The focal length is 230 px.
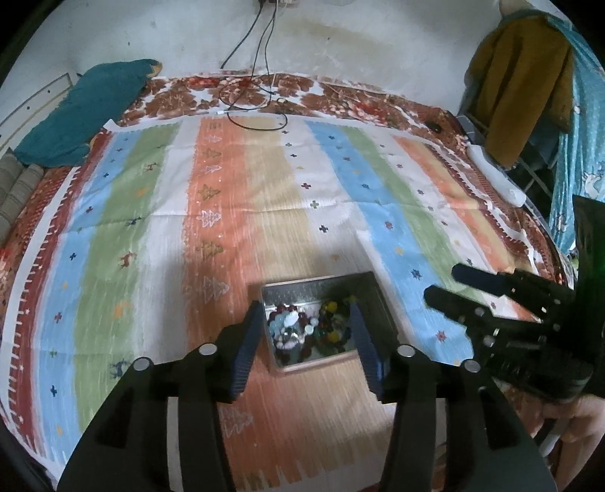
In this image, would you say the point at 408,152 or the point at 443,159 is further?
the point at 443,159

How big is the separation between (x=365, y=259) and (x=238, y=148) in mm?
378

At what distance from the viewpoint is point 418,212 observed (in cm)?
49.2

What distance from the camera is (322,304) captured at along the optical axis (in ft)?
0.983

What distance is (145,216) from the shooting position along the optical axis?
32.4 cm

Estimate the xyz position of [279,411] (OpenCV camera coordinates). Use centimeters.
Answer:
(-3.0, 17.7, 20.9)

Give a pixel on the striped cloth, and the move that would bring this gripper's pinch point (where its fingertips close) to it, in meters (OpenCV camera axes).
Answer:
(265, 197), offset (-0.074, -0.130, 0.281)

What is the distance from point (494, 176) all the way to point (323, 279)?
1055 mm

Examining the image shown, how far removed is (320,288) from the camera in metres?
0.276

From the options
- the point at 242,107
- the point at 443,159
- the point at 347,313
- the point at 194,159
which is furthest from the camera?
the point at 443,159

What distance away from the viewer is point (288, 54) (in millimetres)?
720

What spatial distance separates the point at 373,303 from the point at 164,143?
0.574 metres

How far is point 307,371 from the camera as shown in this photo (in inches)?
9.75

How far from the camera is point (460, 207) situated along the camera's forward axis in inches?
22.57

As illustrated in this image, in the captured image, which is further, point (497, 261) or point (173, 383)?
point (497, 261)

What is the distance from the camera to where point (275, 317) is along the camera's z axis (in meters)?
0.274

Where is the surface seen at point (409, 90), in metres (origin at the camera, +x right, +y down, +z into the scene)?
(0.543, -0.837, 0.922)

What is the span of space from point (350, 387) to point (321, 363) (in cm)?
8.0
